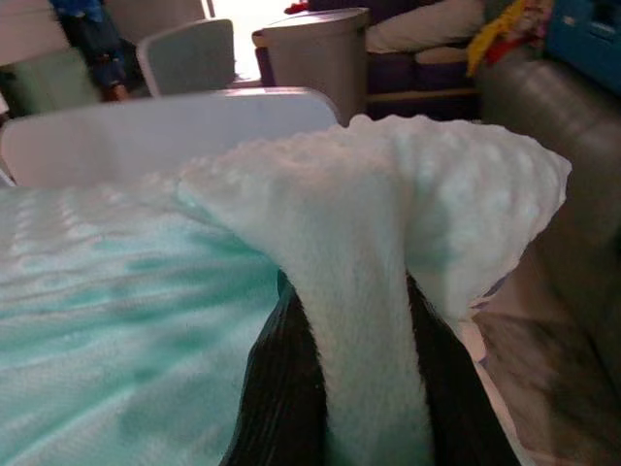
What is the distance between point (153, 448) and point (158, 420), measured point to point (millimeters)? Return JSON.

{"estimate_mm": 6}

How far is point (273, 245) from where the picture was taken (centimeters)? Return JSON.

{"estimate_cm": 7.4}

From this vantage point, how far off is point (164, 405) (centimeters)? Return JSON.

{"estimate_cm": 9.2}

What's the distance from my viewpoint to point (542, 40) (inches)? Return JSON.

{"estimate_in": 41.8}

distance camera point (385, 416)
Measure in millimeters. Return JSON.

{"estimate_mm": 60}

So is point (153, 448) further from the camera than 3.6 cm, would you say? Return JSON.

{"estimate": true}

